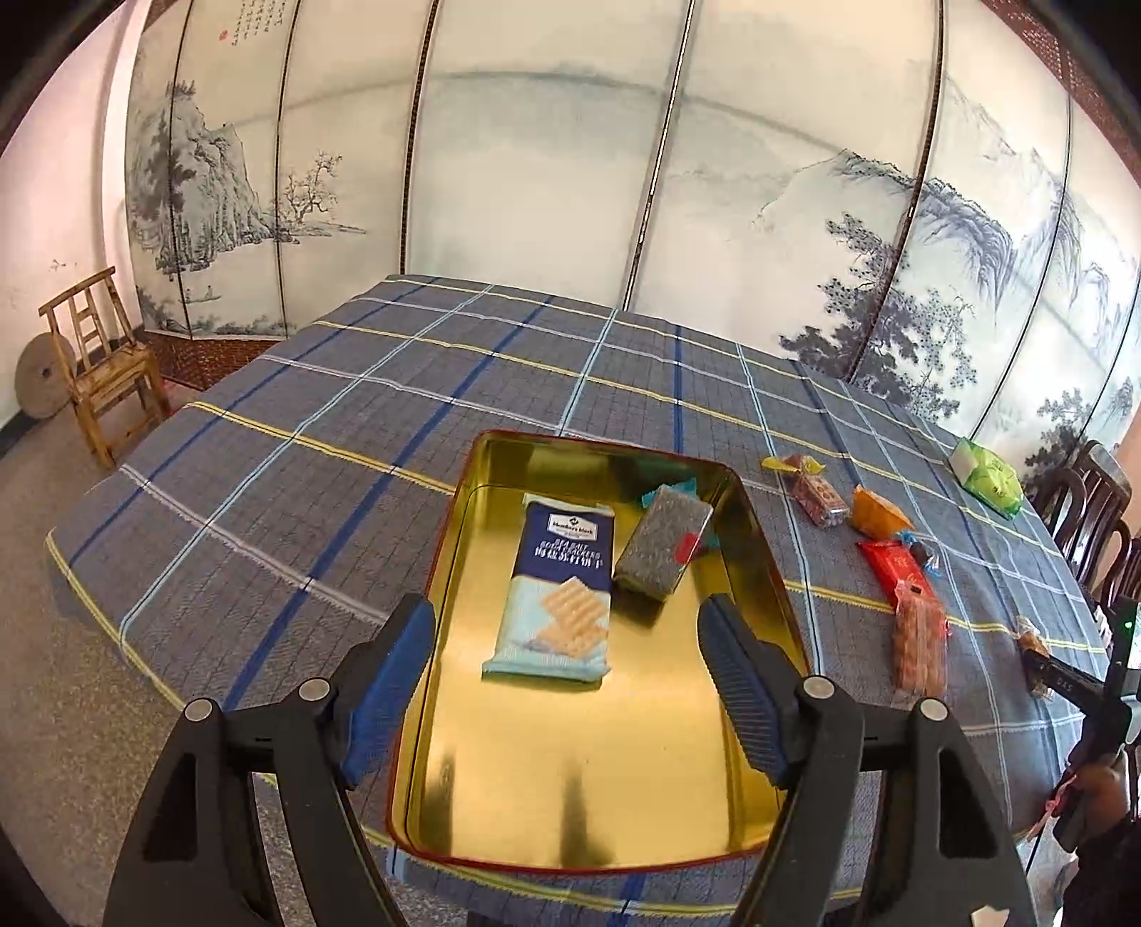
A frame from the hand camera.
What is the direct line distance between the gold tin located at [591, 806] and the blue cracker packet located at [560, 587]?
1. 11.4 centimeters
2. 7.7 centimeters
1
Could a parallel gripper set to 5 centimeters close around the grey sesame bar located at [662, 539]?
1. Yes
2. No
1
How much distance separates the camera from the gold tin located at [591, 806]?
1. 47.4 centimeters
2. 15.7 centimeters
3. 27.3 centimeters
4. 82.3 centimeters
2
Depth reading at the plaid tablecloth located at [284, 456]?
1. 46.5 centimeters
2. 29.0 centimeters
2
